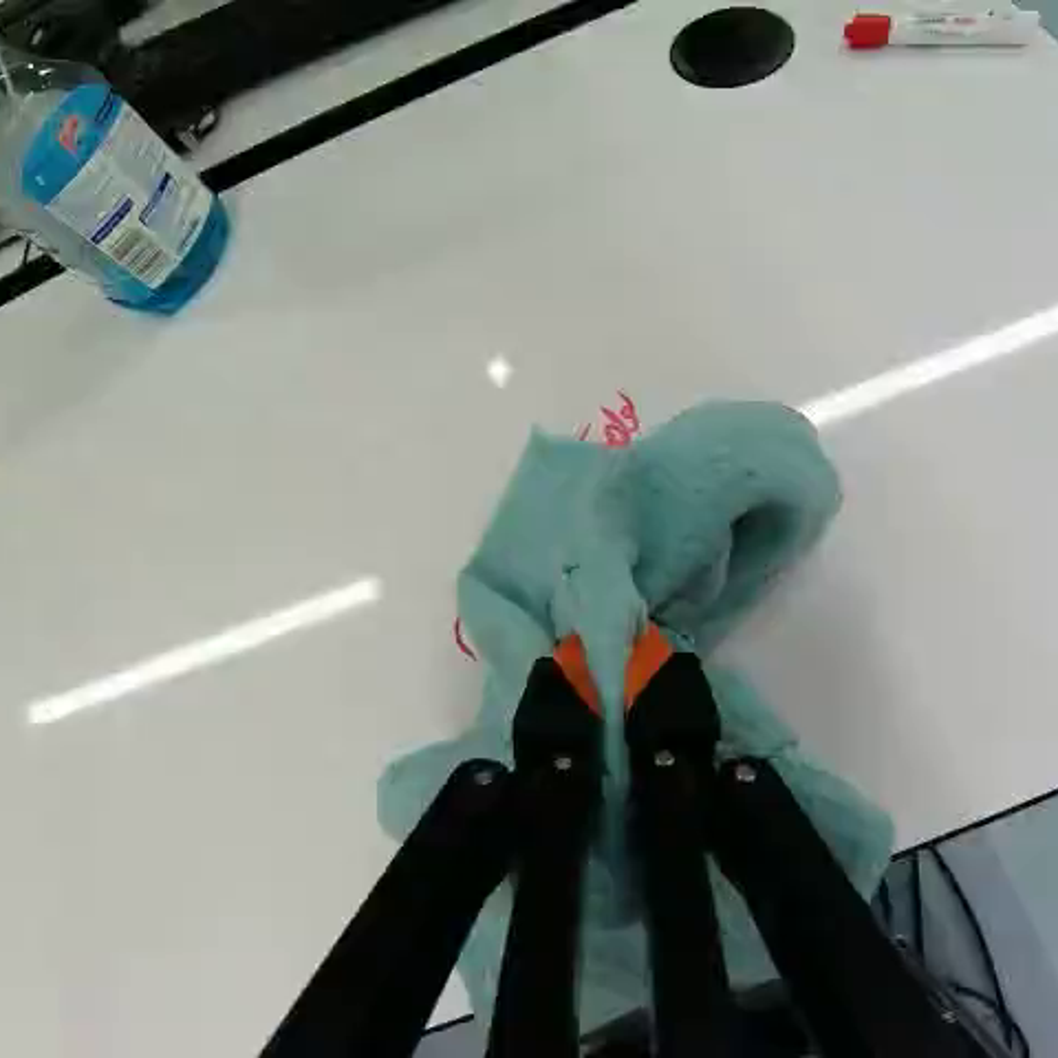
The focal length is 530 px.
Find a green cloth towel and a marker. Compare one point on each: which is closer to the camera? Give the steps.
Green cloth towel: pixel (673, 527), depth ≈ 18.0 cm
Marker: pixel (1012, 27), depth ≈ 33.9 cm
Comparison: 18.0 < 33.9
Closer to the camera: green cloth towel
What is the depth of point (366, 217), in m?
0.393
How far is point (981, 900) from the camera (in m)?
0.836
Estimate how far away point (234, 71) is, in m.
0.446
